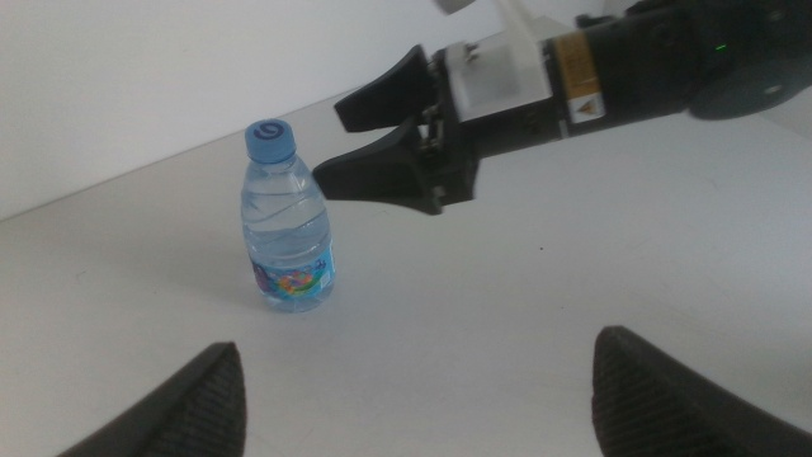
> Could you tell me the width of the bottle? [cm] Just the number.
6.3
> How far into the scene is the bottle, counting from the camera? [cm] Just the number.
41.7
